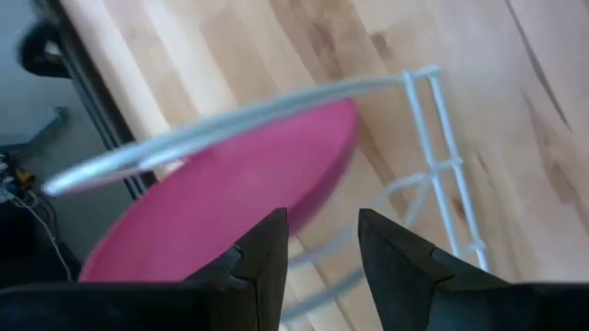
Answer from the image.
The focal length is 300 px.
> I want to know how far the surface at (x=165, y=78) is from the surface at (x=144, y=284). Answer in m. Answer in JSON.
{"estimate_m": 0.318}
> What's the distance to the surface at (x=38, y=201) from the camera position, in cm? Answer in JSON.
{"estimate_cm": 185.5}
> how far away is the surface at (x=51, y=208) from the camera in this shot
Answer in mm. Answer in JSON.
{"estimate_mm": 1824}
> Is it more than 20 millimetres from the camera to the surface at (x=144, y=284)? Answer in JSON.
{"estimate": true}
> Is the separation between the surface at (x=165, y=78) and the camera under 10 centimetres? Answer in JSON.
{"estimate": false}
